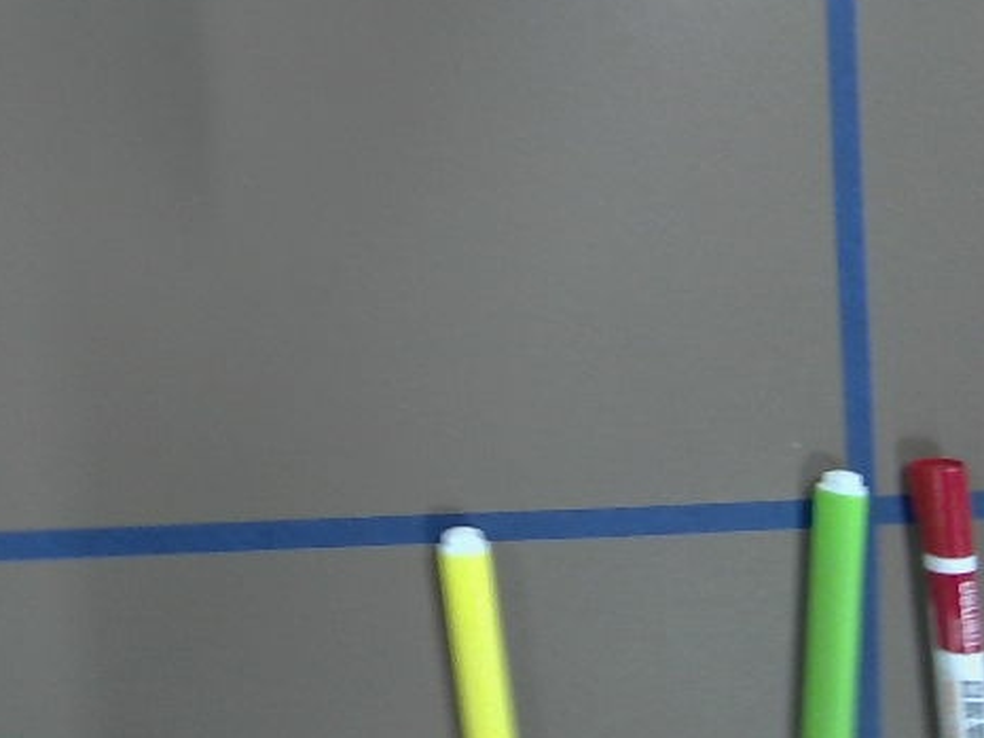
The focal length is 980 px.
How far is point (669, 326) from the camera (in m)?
0.332
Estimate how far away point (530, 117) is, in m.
0.327
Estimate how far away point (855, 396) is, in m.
0.335
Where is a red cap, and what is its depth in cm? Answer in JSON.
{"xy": [938, 483], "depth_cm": 32.5}
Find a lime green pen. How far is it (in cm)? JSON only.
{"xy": [839, 536], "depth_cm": 32.5}
